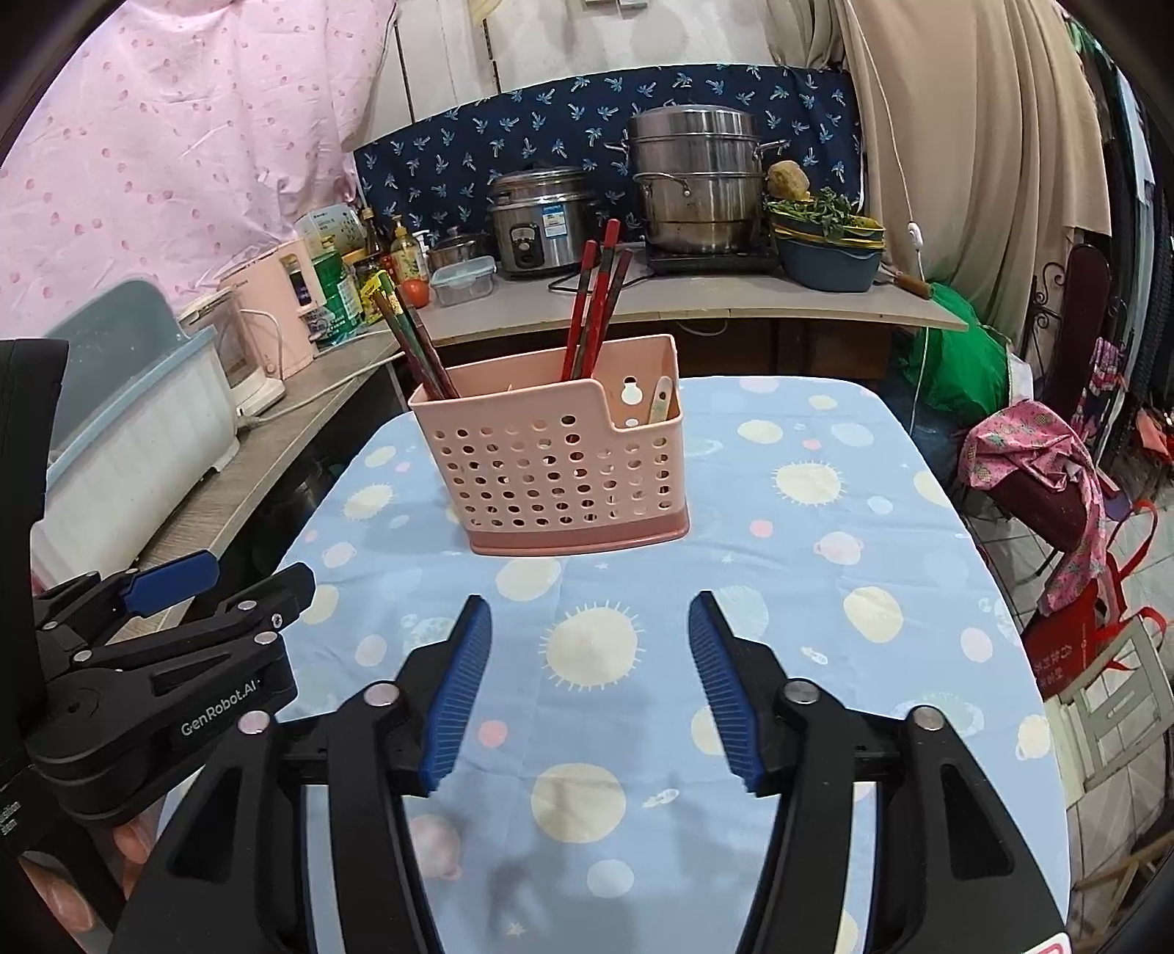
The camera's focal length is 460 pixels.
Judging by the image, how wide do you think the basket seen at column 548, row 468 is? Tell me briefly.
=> It measures about 17.8 centimetres.
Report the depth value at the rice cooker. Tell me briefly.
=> Approximately 84.1 centimetres.
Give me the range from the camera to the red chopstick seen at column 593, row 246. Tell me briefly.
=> 28.1 centimetres or so.
